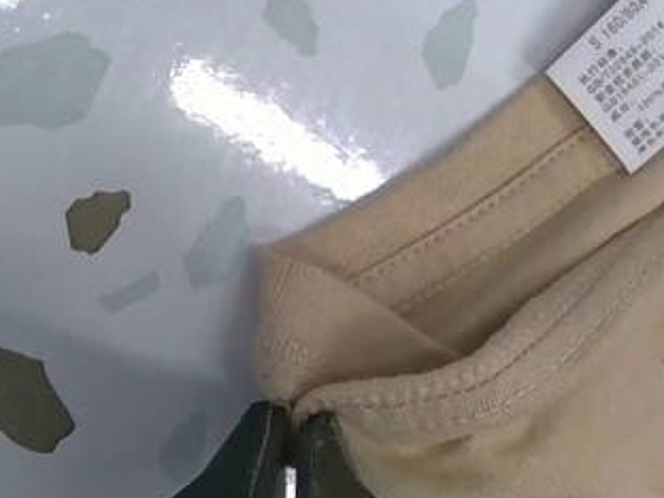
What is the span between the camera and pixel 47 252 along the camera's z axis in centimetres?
13.7

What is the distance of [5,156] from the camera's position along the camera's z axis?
0.436 ft

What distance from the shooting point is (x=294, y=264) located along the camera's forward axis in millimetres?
149

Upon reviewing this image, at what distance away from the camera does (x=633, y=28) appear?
0.158 metres

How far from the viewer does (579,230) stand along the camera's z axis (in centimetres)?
16.4

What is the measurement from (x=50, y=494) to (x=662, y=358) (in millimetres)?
123

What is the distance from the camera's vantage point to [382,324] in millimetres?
154

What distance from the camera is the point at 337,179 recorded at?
15.3cm

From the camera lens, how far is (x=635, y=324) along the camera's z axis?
165 millimetres

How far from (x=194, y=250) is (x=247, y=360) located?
0.075 ft

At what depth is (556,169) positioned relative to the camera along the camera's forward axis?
6.36 inches

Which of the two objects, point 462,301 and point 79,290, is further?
point 462,301

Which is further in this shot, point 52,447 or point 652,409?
point 652,409

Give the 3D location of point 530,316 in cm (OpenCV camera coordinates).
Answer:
(3.8, 1.3, 15.9)

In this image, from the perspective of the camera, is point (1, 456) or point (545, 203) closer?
point (1, 456)

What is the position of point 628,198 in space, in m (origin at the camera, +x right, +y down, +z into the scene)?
(0.059, -0.010, 0.165)

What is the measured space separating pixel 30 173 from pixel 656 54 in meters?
0.116

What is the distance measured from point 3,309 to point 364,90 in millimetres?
73

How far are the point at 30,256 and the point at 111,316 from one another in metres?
0.017

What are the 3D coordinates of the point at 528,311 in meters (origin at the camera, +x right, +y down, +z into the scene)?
(0.038, 0.012, 0.160)
